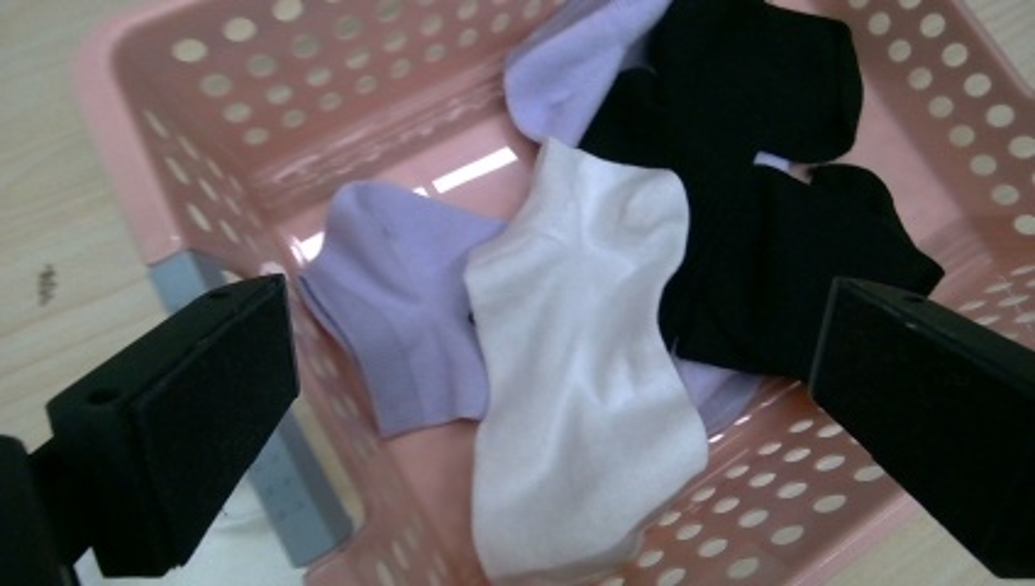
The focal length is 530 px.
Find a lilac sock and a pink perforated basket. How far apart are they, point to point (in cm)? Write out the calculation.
Lilac sock: at (382, 279), depth ≈ 20.3 cm
Pink perforated basket: at (259, 101), depth ≈ 18.1 cm
Gap in the image plane ≈ 7.1 cm
Depth gap = 20.3 - 18.1 = 2.2 cm
Total distance = sqrt(gap in the image plane^2 + depth gap^2) = sqrt(7.1^2 + 2.2^2) = 7.4 cm
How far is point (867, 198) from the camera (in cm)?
22.7
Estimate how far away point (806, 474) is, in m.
0.163
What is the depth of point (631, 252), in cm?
20.4
